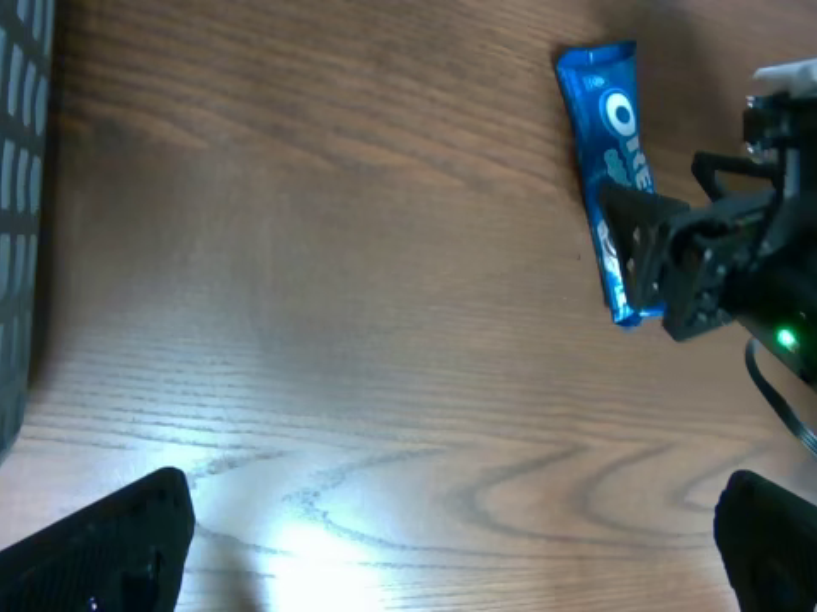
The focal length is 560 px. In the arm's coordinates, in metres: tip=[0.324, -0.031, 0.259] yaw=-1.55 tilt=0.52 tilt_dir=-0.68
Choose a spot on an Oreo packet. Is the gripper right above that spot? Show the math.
Oreo packet: pixel (594, 70)
Spot straight below the gripper: (300, 331)
Error right in the image ≈ 0.194 m
Error up in the image ≈ 0.178 m
Image right, in the arm's axes = (cos(yaw), sin(yaw)) = (cos(-1.55), sin(-1.55)) = (0.021, -1.000)
Image up, in the arm's axes = (-sin(yaw), cos(yaw)) = (1.000, 0.021)
Move = error right × image right + error up × image up = 0.194 × (0.021, -1.000) + 0.178 × (1.000, 0.021) = (0.182, -0.190) m
Goal = tip + move = (0.324, -0.031) + (0.182, -0.190) = (0.506, -0.221) m
Distance to move = √(0.182² + (-0.190)²) = 0.263 m
Lined up (within 0.02 m)? 0.263 ≥ 0.02, so no
